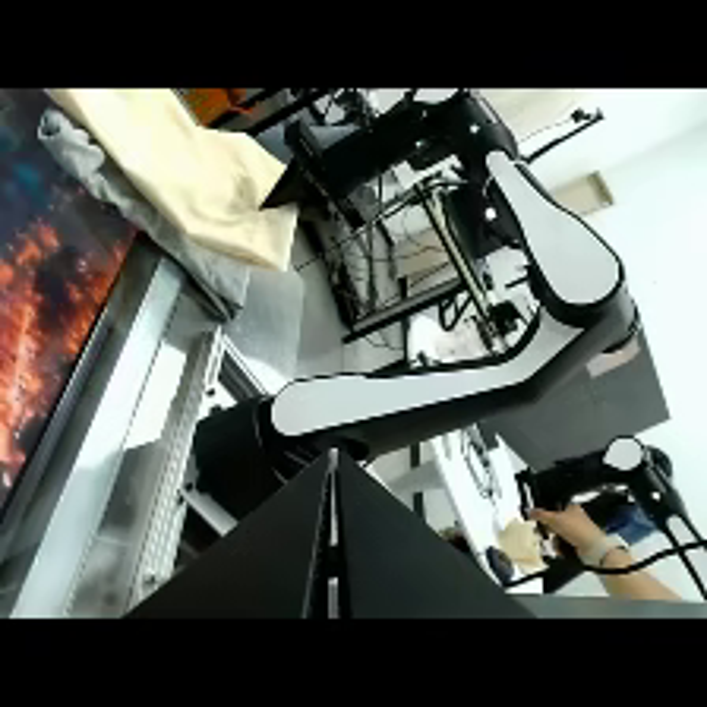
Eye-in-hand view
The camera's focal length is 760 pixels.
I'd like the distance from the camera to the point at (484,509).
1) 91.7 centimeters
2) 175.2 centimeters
2)
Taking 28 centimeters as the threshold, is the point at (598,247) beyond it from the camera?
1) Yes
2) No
1)
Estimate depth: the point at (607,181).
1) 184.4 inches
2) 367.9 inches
1)
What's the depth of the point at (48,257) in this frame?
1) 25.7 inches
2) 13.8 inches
1)
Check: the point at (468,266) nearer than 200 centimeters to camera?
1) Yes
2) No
2)
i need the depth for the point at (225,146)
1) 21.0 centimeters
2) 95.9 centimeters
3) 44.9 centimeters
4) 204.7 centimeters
2)
